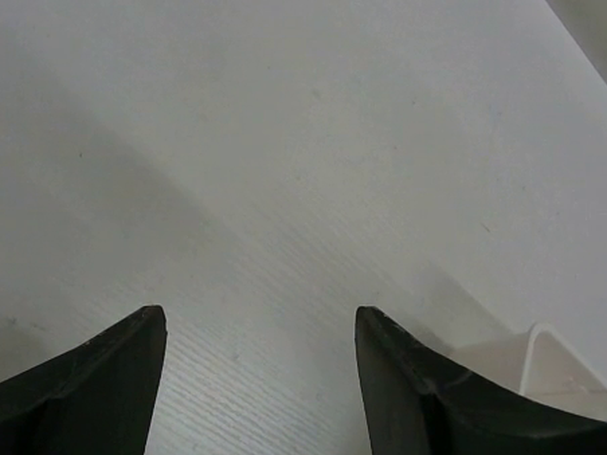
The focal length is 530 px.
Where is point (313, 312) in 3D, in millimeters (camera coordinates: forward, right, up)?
(258, 5, -42)

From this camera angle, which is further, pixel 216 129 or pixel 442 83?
pixel 442 83

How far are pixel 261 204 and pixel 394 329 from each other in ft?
0.48

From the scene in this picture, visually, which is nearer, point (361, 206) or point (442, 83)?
point (361, 206)

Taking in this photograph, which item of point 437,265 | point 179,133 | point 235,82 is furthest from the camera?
point 437,265

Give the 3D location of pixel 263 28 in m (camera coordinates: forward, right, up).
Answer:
(0.288, -0.021, 0.106)

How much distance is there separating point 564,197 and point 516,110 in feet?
0.27

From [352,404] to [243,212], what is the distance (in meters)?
0.11

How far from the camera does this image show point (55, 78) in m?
0.21

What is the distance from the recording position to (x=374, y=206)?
0.30 meters

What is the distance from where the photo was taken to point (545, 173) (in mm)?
420

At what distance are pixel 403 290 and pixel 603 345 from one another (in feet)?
0.70

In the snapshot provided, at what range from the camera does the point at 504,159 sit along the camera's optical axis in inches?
15.37

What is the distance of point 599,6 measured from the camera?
512 mm

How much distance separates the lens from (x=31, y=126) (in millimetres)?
204

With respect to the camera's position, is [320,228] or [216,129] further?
[320,228]

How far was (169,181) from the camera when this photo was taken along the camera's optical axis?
0.23 meters

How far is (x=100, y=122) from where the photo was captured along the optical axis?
0.724 ft

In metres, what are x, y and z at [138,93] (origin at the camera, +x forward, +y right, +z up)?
(0.235, -0.073, 0.059)

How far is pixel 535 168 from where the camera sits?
412mm

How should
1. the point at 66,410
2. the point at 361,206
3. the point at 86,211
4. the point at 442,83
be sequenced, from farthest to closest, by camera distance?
the point at 442,83
the point at 361,206
the point at 86,211
the point at 66,410

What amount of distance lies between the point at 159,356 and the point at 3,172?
10.8cm

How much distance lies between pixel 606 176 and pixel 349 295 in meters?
0.33
